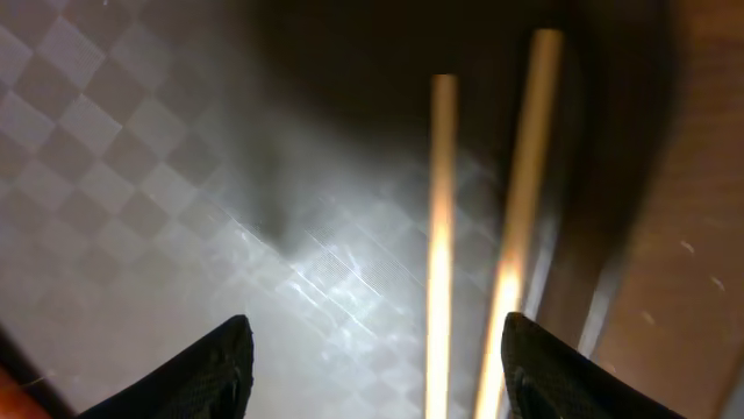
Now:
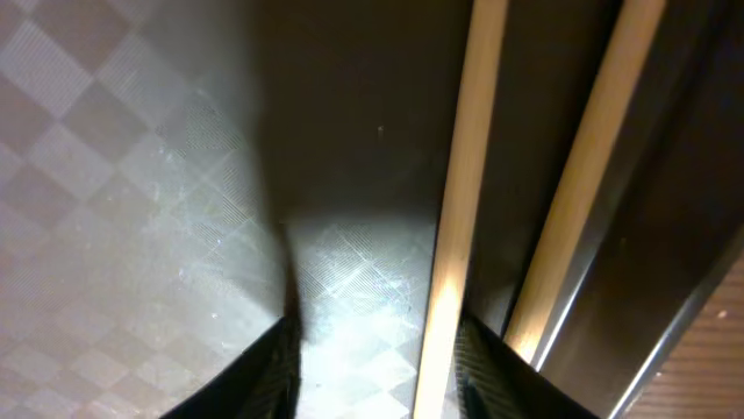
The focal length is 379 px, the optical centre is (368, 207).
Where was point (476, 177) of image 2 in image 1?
[448, 235]
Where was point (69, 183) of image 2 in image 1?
[175, 257]
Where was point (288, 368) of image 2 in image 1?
on the gripper
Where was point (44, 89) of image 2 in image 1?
[165, 199]
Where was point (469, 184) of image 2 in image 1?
[444, 240]
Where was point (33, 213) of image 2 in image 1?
[149, 278]
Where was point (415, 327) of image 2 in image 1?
[418, 343]
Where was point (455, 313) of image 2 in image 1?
[445, 330]
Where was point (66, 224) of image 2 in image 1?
[171, 284]
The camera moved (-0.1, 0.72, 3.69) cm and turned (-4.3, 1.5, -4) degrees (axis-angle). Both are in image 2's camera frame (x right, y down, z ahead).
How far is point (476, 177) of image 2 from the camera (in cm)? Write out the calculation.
Match in image 1: (448, 235)
Lens distortion: small
Corrected for the turn = (448, 235) rotated by (4.3, -1.5, 4) degrees = (436, 212)
Disparity in x = 436 - 476 = -40 px
Pixels from centre = 436 - 368 = 68 px
Depth = (focal length * move right - pixels from centre * move ahead) / disparity = (379 * (-0.1) - 68 * 3.69) / (-40) = (-37.9 - 250.92) / (-40) = -288.82 / (-40) = 7.2 cm
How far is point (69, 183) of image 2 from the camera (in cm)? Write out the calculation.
Match in image 1: (175, 257)
Lens distortion: small
Corrected for the turn = (175, 257) rotated by (4.3, -1.5, 4) degrees = (161, 215)
Disparity in x = 161 - 69 = 92 px
Pixels from centre = 161 - 368 = -207 px
Depth = (focal length * move right - pixels from centre * move ahead) / disparity = (379 * (-0.1) - (-207) * 3.69) / 92 = (-37.9 - (-763.83)) / 92 = 725.93 / 92 = 7.9 cm
